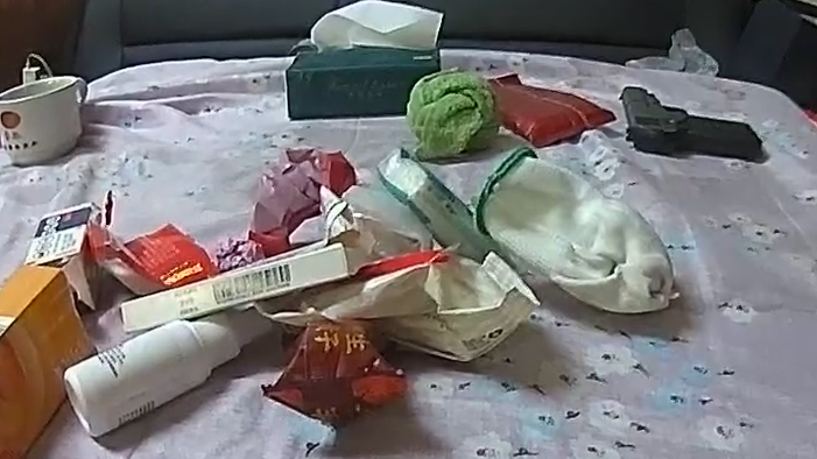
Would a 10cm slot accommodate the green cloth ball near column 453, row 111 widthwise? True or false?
true
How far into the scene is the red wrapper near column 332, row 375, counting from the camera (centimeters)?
I'd estimate 25.2cm.
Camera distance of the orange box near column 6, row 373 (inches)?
Close to 9.2in.
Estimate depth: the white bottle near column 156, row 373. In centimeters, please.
That's 26.6cm.
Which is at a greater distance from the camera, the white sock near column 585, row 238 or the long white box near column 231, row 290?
The white sock.
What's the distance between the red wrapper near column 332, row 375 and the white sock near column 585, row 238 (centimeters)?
My estimate is 14.7cm.
